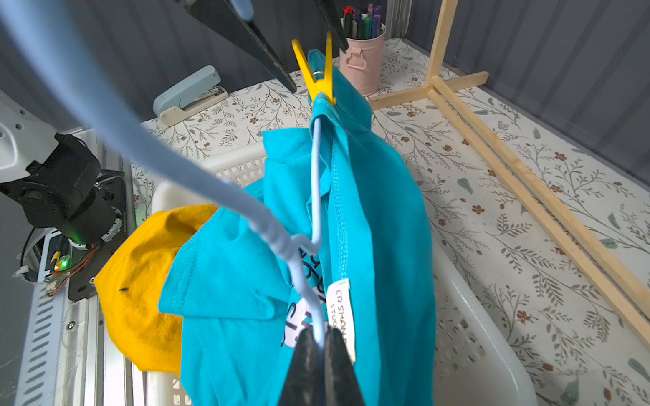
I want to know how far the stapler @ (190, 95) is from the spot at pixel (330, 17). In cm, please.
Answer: 49.8
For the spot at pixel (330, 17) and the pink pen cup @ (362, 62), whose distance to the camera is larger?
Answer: pink pen cup @ (362, 62)
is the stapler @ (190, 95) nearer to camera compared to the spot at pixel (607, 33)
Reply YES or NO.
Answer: NO
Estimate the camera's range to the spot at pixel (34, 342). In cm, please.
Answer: 34.3
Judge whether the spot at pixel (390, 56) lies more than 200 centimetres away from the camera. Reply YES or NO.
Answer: NO
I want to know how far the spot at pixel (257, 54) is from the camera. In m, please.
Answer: 0.171
